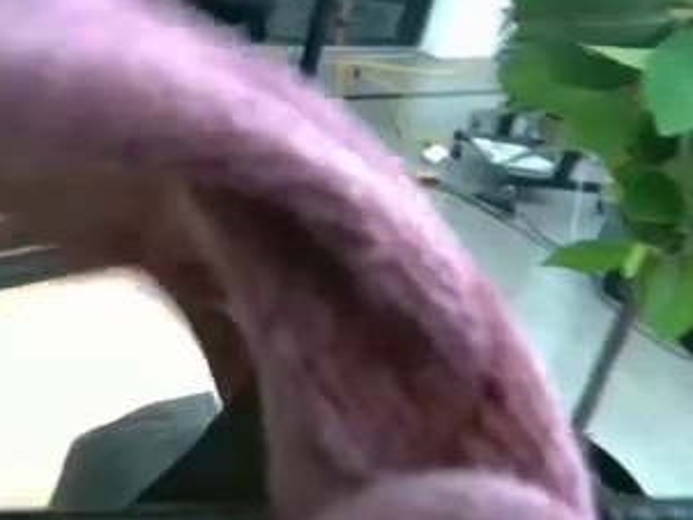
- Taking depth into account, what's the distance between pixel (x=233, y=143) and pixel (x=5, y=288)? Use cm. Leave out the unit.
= 60.3
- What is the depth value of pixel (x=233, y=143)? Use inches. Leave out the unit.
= 2.5
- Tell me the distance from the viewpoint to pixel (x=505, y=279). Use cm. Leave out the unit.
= 301.5
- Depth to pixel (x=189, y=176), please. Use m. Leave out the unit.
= 0.065
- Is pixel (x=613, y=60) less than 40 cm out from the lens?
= Yes
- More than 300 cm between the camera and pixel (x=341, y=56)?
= Yes
